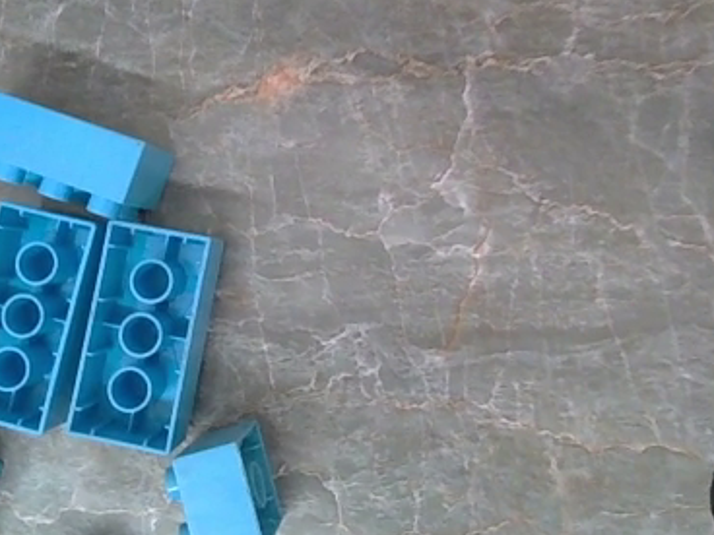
(1) Would a line sliding down from the top of the photo reach the long blue brick near (x=22, y=338) before the small blue block near (x=32, y=144)?
Solution: no
(2) Which side of the small blue block near (x=32, y=144) is its far side from the gripper, left or right, as the camera sees it?
Solution: left
(3) If the camera pans steadily, which direction, left or right, makes the small blue block near (x=32, y=144) drop out of view soonest?
Solution: right
